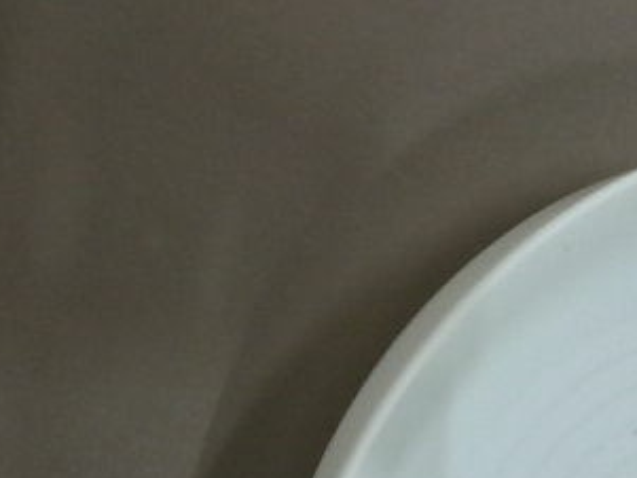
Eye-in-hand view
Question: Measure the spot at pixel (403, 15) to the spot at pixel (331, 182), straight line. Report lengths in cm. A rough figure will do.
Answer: Somewhere around 3 cm.

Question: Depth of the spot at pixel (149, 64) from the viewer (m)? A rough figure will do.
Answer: Approximately 0.15 m.

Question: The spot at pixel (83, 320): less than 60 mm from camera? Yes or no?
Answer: no

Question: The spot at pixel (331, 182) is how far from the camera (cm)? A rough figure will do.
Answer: About 16 cm.

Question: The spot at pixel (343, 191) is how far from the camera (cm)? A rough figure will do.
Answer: About 16 cm from the camera.

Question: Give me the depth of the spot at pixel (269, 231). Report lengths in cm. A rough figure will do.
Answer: It's 16 cm away.

